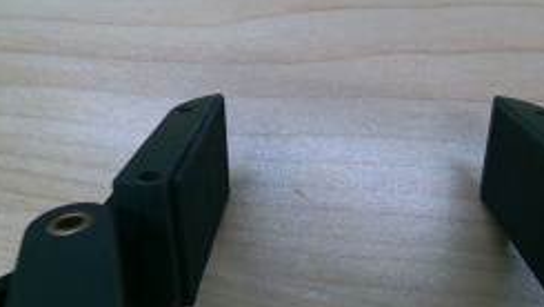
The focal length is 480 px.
How far into the scene is the spot at pixel (465, 101), counting from the camera? Give it in mm. Just the number.
116
At what distance from the camera does the spot at pixel (511, 123) appear? Give it in mm. Just the number.
81
What depth does the camera see the spot at pixel (536, 290) at? Give it in mm. Just the number.
96
Estimate the camera's range to the spot at pixel (185, 74). Give it in mm. Just the number.
124
How far off is the spot at pixel (167, 78) from whoever took this picture? Give it in mm. Just the number.
124
Straight-line distance, the spot at pixel (363, 1) to the spot at pixel (465, 101)? Give it in mm. Just the number.
40
Has the spot at pixel (527, 36) got more than 200 millimeters of space between it and the camera?
no
What's the z-distance of the spot at pixel (363, 1) from the camera? Give it in mm. Just the number.
131
